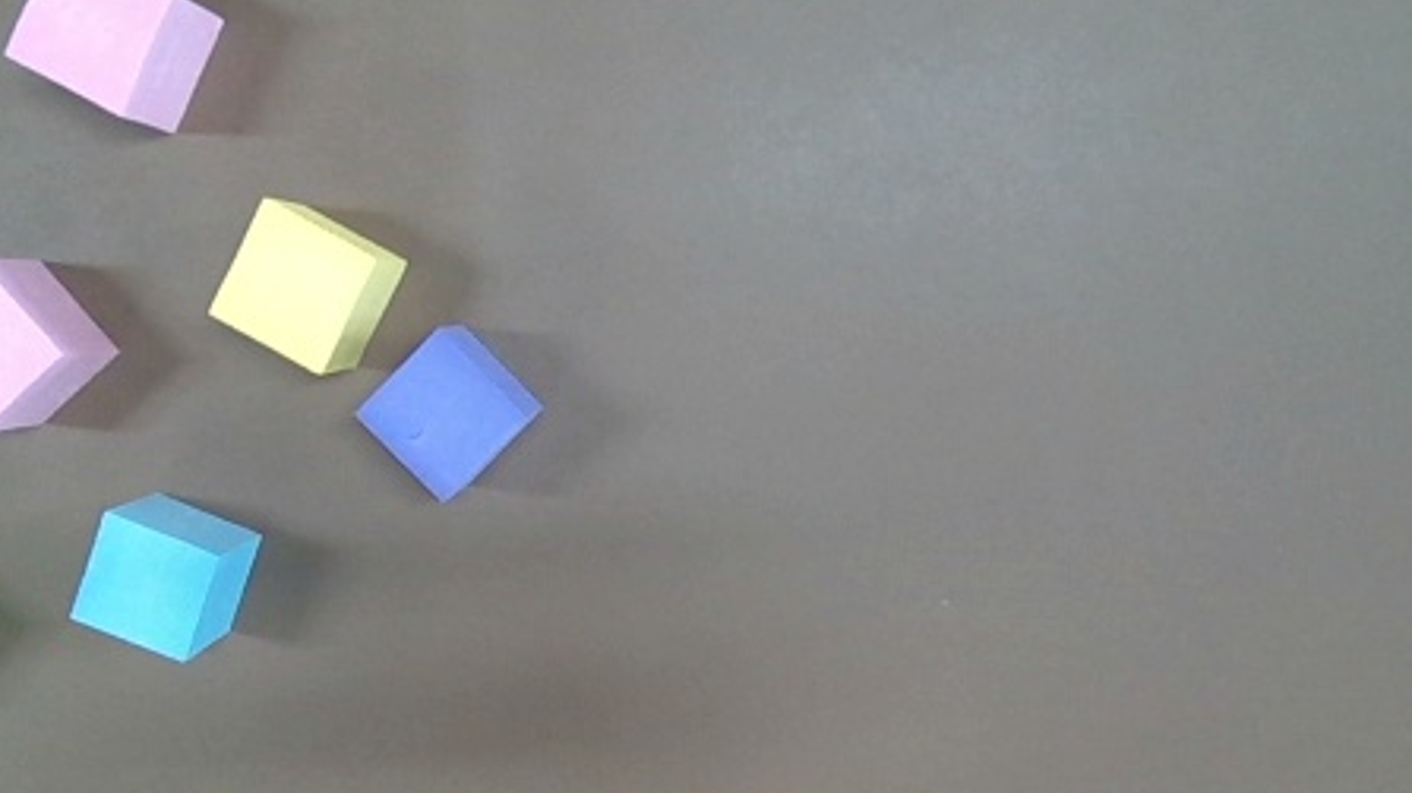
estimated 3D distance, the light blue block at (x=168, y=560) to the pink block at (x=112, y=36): 24.6 centimeters
